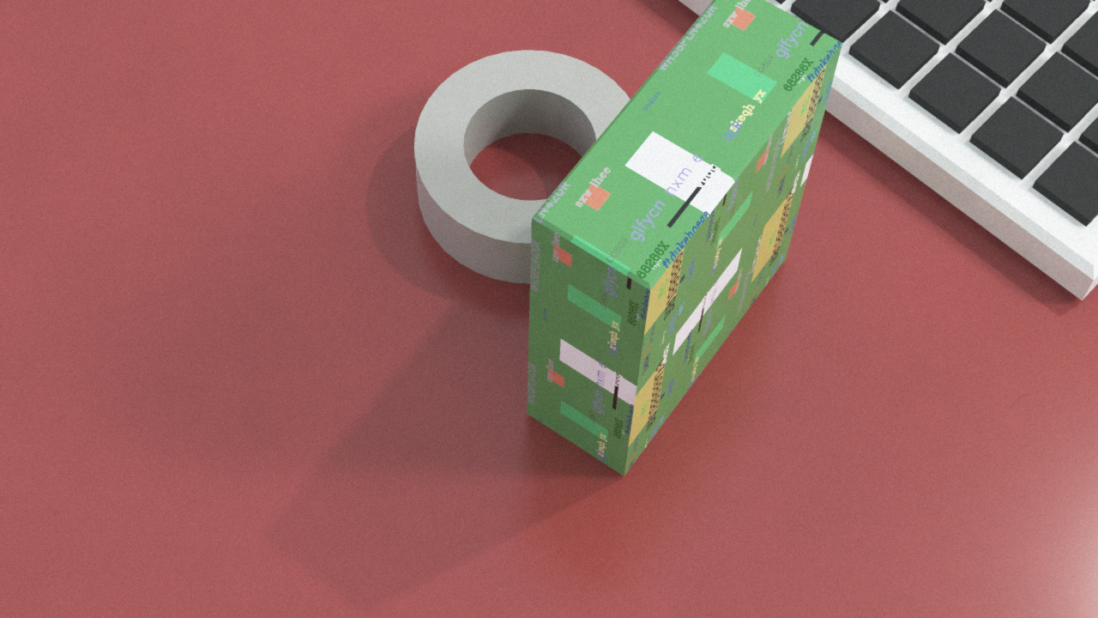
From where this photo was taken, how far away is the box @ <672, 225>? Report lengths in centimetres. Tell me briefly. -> I'd estimate 35 cm.
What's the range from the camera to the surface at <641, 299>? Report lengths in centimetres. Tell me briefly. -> Roughly 35 cm.
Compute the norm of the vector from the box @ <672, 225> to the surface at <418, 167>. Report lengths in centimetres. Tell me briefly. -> It comes to 10 cm.
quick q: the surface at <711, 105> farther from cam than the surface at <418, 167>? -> no
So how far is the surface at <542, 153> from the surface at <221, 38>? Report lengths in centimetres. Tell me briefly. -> Looks like 9 cm.
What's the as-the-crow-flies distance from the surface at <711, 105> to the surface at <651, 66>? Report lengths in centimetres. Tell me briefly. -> 12 cm
